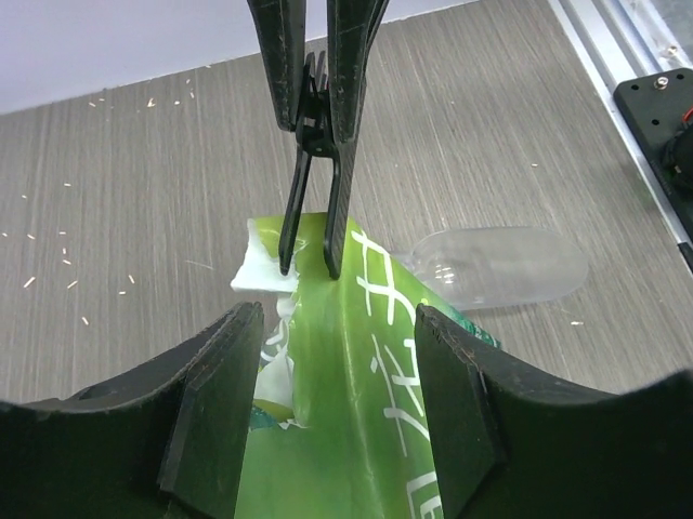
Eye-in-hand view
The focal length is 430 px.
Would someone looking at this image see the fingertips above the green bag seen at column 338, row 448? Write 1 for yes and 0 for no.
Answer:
1
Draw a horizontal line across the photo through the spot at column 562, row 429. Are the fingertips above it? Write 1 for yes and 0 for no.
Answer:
1
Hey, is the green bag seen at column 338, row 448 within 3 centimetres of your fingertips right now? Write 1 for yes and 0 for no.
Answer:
0
